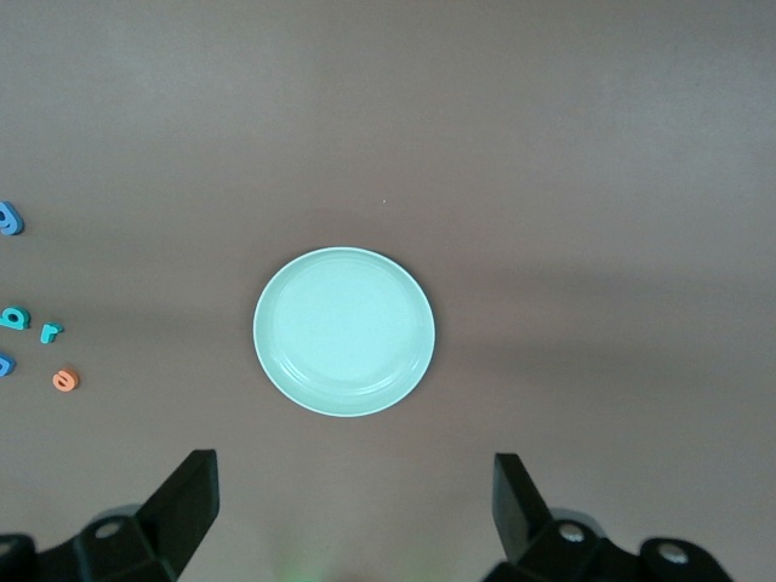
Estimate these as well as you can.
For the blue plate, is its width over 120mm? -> yes
